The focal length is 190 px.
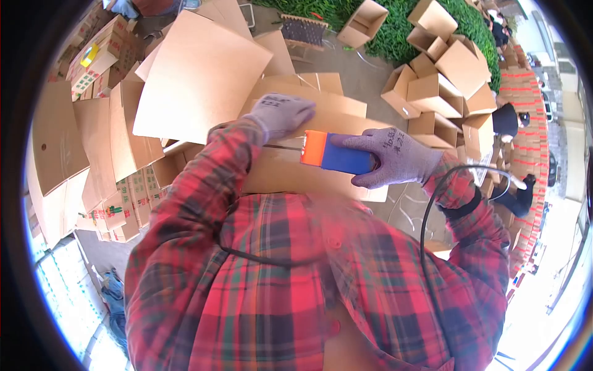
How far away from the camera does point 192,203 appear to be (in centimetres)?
20.6

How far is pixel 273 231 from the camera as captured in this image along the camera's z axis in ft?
0.607

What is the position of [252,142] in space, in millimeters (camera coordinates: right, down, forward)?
(-89, -69, 264)

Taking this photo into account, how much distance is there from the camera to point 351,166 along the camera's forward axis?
292 mm

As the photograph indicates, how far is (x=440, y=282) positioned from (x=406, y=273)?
0.181ft

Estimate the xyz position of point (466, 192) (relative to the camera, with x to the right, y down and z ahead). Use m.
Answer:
(0.241, 0.004, 0.226)

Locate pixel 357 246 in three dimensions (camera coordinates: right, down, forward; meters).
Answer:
(0.047, 0.061, 0.192)

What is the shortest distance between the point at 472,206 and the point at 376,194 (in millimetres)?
241

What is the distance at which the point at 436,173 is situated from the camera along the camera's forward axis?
0.241 m

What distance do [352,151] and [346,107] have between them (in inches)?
19.49

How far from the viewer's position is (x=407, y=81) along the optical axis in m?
1.161

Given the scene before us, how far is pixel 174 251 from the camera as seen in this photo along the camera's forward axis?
15.2 centimetres

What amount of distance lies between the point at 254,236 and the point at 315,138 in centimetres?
18.6

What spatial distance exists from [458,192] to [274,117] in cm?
31.7

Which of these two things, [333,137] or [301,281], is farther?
[333,137]

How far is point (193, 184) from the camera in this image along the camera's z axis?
212mm

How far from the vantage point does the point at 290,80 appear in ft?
2.190

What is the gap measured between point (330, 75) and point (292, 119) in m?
0.561

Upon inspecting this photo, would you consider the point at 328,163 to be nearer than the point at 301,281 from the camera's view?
No

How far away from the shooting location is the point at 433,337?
115mm
